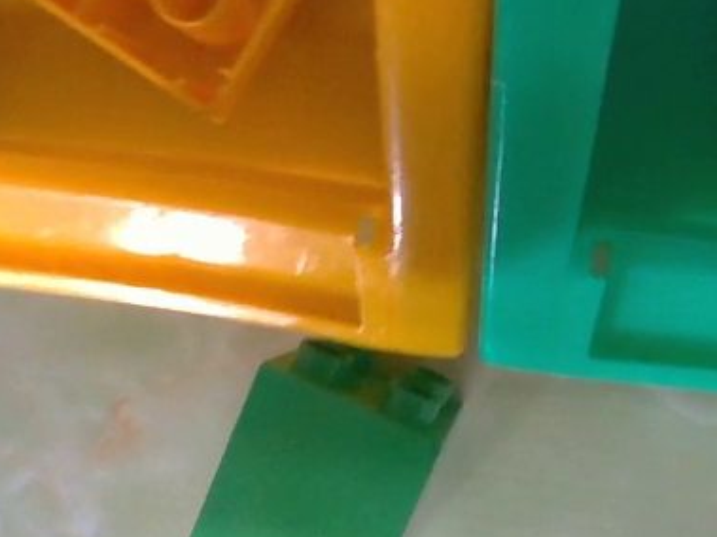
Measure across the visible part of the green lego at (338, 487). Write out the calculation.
Physical size ~ 3.1 cm
Edges: (231, 438), (408, 519)
Size in pixels = sqrt((408 - 231)**2 + (519 - 438)**2) = 195 px
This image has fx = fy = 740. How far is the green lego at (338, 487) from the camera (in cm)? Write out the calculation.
Distance = focal length * physical size / size in pixels = 740 * 3.1 / 195 = 11.8 cm
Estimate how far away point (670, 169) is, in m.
0.13
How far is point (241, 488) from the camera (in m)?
0.12
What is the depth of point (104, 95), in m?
0.14
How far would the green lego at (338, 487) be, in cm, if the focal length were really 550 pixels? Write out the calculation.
Distance = focal length * physical size / size in pixels = 550 * 3.1 / 195 = 8.7 cm
